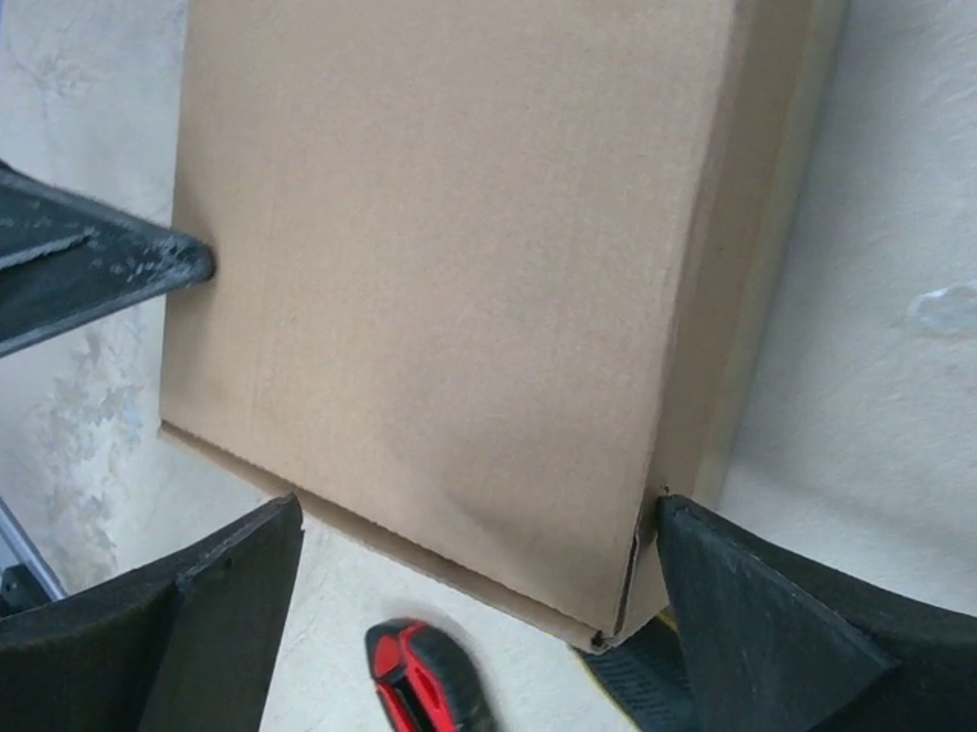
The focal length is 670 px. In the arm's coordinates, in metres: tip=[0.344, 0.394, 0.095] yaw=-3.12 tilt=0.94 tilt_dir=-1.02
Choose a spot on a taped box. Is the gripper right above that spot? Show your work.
Taped box: at (490, 176)
Spot straight below the gripper: (500, 485)
Gap right in the image ≈ -0.002 m
Gap up in the image ≈ 0.072 m
Image right, in the arm's axes = (cos(yaw), sin(yaw)) = (cos(-3.12), sin(-3.12)) = (-1.000, -0.022)
Image up, in the arm's axes = (-sin(yaw), cos(yaw)) = (0.022, -1.000)
Move = gap right · image right + gap up · image up = -0.002 · (-1.000, -0.022) + 0.072 · (0.022, -1.000) = (0.004, -0.072) m
Target = tip + move = (0.344, 0.394) + (0.004, -0.072) = (0.348, 0.322) m
Distance to move = √(0.004² + (-0.072)²) = 0.072 m
Lined up (within 0.02 m)? 0.072 ≥ 0.02, so no
